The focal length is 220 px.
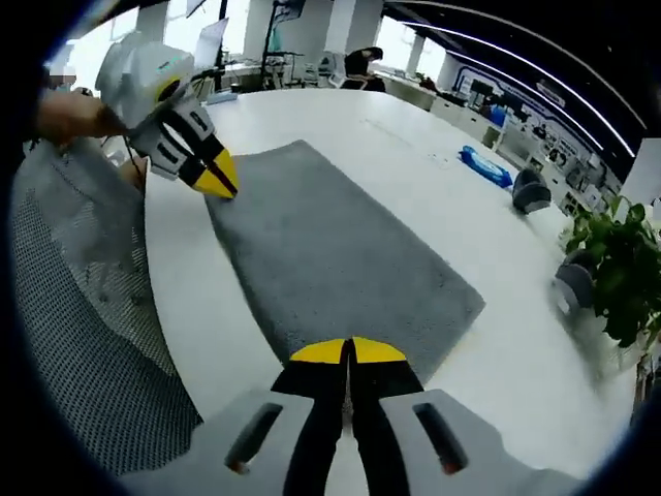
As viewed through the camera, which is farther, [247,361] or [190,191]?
[190,191]

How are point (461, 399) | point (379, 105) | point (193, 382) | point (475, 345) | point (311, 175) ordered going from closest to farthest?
point (193, 382), point (461, 399), point (475, 345), point (311, 175), point (379, 105)

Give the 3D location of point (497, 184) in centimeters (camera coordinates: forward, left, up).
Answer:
(48.3, -43.5, 16.0)

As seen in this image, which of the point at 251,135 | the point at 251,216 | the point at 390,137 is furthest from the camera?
the point at 390,137

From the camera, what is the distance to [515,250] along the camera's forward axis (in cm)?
30.1

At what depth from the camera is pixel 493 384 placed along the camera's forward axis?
14.8cm

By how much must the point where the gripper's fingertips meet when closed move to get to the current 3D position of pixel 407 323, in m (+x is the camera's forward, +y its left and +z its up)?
(0.055, -0.049, -0.020)

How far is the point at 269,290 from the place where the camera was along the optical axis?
7.15 inches

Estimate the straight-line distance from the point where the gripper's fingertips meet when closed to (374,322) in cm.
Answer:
5.7

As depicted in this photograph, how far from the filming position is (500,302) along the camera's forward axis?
220 millimetres

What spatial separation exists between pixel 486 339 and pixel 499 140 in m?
2.743

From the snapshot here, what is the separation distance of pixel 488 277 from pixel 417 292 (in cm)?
12.6

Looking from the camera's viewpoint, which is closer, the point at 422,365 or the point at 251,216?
the point at 422,365

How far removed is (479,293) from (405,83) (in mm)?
3475

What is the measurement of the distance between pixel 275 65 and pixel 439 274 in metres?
2.470

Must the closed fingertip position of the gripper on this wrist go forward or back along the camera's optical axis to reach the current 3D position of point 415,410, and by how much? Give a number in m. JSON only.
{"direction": "back", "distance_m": 0.078}

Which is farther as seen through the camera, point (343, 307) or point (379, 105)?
point (379, 105)

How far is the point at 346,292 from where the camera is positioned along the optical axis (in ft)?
0.639

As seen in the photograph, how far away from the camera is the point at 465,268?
9.75 inches

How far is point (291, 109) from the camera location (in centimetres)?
53.3

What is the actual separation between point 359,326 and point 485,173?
0.552m

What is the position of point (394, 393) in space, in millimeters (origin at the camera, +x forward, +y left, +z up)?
(59, -18, -51)

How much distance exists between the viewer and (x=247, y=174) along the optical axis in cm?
28.6

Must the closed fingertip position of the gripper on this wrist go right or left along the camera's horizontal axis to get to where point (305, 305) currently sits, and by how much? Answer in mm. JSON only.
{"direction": "left", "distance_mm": 42}

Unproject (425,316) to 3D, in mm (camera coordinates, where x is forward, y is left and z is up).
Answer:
(190, -80, -72)

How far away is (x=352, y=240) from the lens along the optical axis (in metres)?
0.239

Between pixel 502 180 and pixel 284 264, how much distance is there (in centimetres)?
60.8
